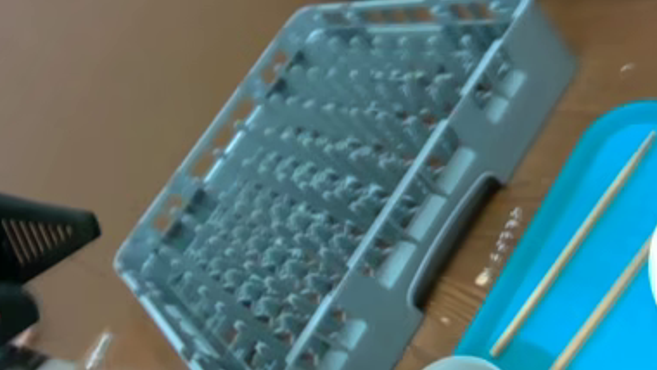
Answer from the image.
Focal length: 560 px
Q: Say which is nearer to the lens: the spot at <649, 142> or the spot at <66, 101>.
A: I'd say the spot at <649, 142>.
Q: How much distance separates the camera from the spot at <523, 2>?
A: 53.1 cm.
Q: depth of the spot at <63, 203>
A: The spot at <63, 203> sits about 88.8 cm away.
